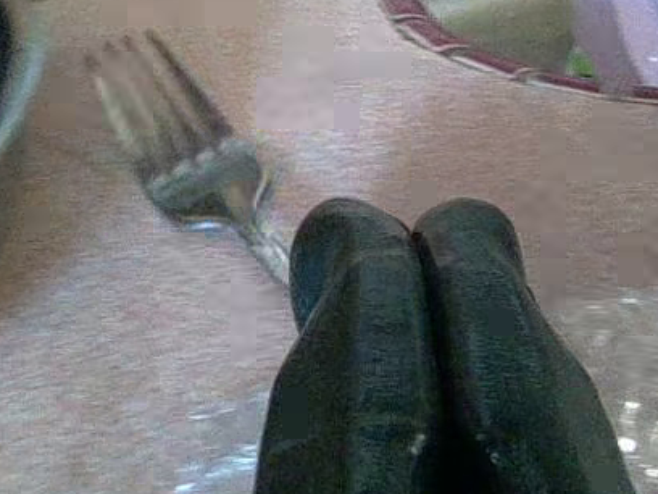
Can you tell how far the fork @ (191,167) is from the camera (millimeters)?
I'd say 144 mm.
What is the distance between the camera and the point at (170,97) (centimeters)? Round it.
Somewhere near 17 cm.
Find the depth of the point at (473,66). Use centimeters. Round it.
16 cm or so.
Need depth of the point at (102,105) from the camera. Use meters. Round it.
Close to 0.17 m.
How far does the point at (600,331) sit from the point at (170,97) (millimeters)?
I get 116 mm.
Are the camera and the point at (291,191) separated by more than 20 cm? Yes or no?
No.
